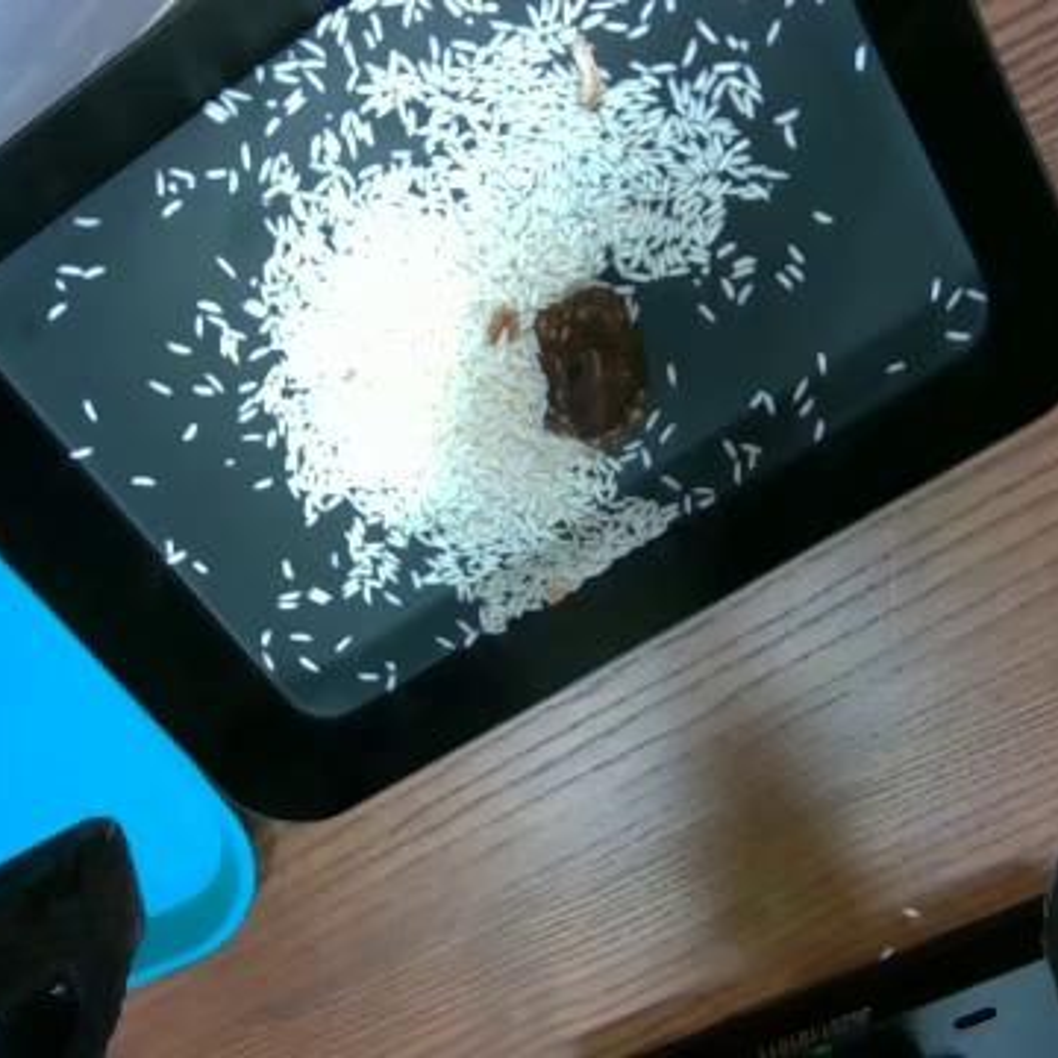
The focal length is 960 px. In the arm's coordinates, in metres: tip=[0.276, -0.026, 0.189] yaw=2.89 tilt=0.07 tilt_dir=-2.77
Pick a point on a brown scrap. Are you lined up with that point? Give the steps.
Brown scrap: at (595, 360)
Going straight down, the gripper lands at: (553, 406)
Offset right in the picture ≈ 0.011 m
Offset up in the picture ≈ 0.014 m
Picture right, in the arm's axes = (cos(yaw), sin(yaw)) = (cos(2.89), sin(2.89)) = (-0.969, 0.249)
Picture up, in the arm's axes = (-sin(yaw), cos(yaw)) = (-0.249, -0.969)
Move = offset right × picture right + offset up × picture up = 0.011 × (-0.969, 0.249) + 0.014 × (-0.249, -0.969) = (-0.014, -0.011) m
Target = tip + move = (0.276, -0.026) + (-0.014, -0.011) = (0.262, -0.037) m
Length of the move = √((-0.014)² + (-0.011)²) = 0.018 m
Lined up (within 0.02 m)? 0.018 < 0.02, so yes
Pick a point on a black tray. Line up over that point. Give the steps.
Black tray: at (7, 295)
Going straight down, the gripper lands at: (553, 406)
Offset right in the picture ≈ -0.150 m
Offset up in the picture ≈ 0.029 m
Picture right, in the arm's axes = (cos(yaw), sin(yaw)) = (cos(2.89), sin(2.89)) = (-0.969, 0.249)
Picture up, in the arm's axes = (-sin(yaw), cos(yaw)) = (-0.249, -0.969)
Move = offset right × picture right + offset up × picture up = -0.150 × (-0.969, 0.249) + 0.029 × (-0.249, -0.969) = (0.138, -0.065) m
Target = tip + move = (0.276, -0.026) + (0.138, -0.065) = (0.414, -0.091) m
Length of the move = √(0.138² + (-0.065)²) = 0.153 m
Lined up already (within 0.02 m)? 0.153 ≥ 0.02, so no
